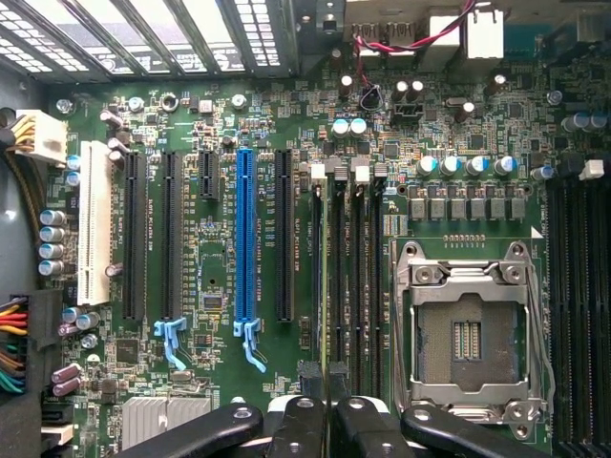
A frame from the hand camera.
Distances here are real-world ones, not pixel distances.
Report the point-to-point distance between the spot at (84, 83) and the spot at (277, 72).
11.3 cm.
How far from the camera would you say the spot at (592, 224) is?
19.9 cm.
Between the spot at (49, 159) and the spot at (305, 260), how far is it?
15.1 cm.
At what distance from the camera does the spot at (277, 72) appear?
20.6 cm.
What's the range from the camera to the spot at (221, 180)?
21.1 cm.
